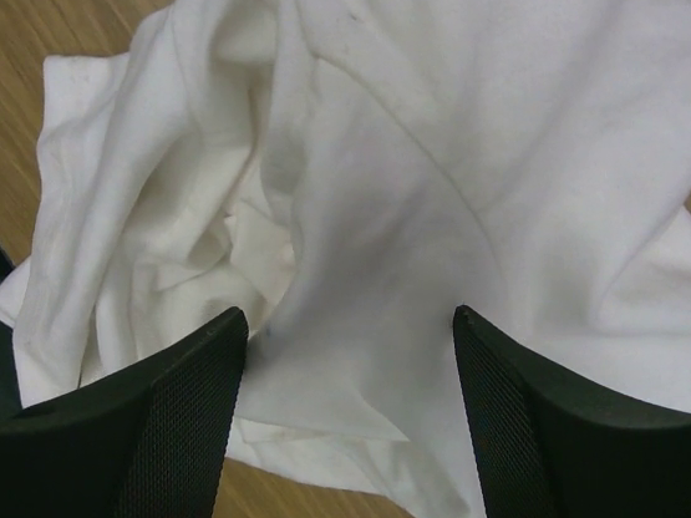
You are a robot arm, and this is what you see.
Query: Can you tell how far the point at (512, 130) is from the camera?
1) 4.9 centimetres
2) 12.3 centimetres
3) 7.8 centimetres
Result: 2
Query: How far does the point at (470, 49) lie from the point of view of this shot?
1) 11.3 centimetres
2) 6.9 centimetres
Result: 1
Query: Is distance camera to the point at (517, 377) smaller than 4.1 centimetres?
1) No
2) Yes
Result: 1
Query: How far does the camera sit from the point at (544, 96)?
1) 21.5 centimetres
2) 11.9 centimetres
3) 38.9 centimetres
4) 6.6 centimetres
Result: 2
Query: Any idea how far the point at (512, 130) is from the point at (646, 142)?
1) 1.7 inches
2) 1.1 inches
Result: 1
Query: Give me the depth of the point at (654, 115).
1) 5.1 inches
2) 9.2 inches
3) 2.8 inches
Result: 1
